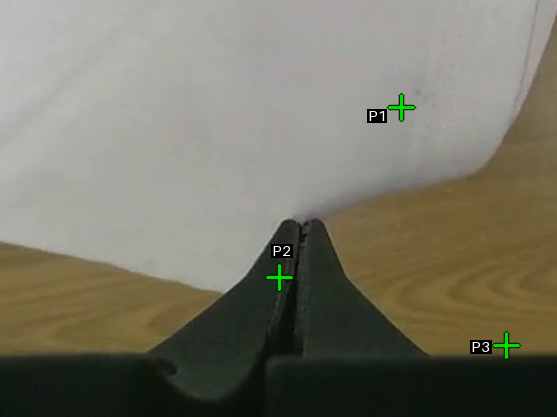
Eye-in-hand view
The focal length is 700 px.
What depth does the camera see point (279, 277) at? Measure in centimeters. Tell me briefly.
About 11.2 centimeters.

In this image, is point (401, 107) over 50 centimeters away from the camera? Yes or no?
No

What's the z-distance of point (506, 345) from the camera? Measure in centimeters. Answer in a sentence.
I'd estimate 26.7 centimeters.

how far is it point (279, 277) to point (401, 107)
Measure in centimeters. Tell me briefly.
Best guess: 13.6 centimeters.

